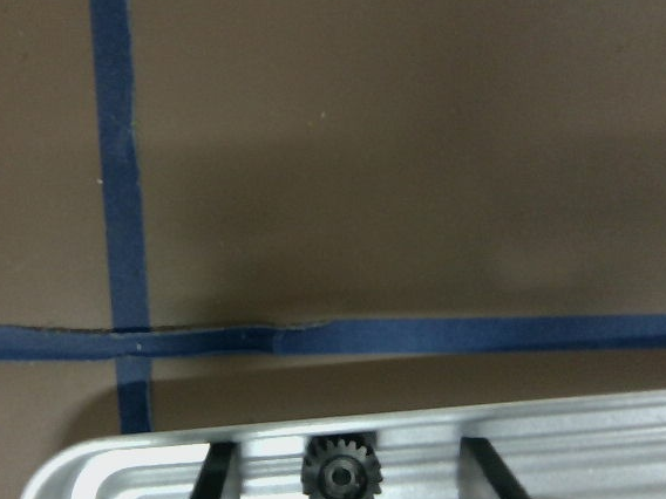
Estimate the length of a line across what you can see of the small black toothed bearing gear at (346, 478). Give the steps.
Real span ≈ 2.3 cm
Endpoints: (301, 478), (381, 478)
Apparent span = 381 - 301 = 80 px
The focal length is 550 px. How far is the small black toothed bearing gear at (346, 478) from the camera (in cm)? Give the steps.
Distance from the camera = focal length × real span / apparent span = 550 × 2.3 / 80 = 15.8 cm
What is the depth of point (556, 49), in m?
0.147
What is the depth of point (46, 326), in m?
0.159
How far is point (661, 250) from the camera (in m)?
0.155
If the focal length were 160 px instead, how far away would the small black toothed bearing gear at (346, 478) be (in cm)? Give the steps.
Distance from the camera = focal length × real span / apparent span = 160 × 2.3 / 80 = 4.6 cm
